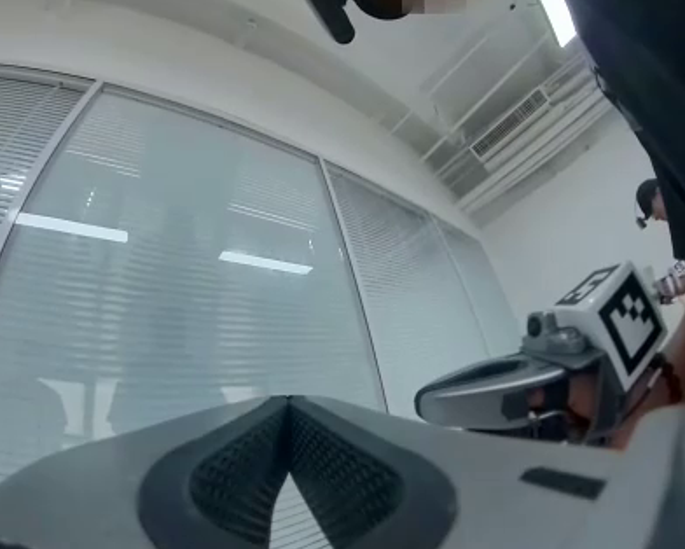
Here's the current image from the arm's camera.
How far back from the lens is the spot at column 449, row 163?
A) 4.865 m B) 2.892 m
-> B)
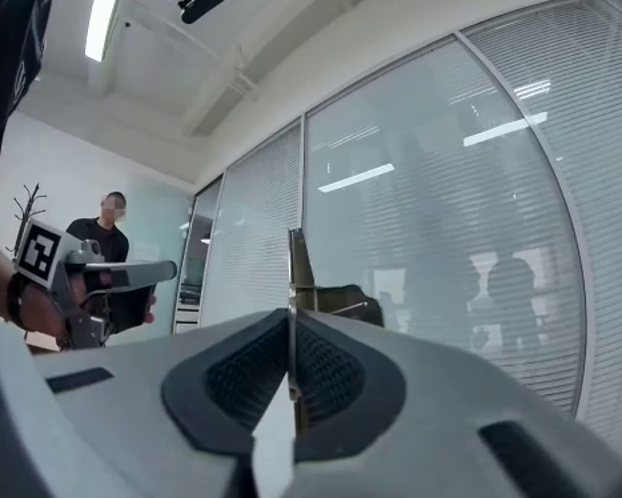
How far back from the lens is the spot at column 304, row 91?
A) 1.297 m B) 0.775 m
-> A)
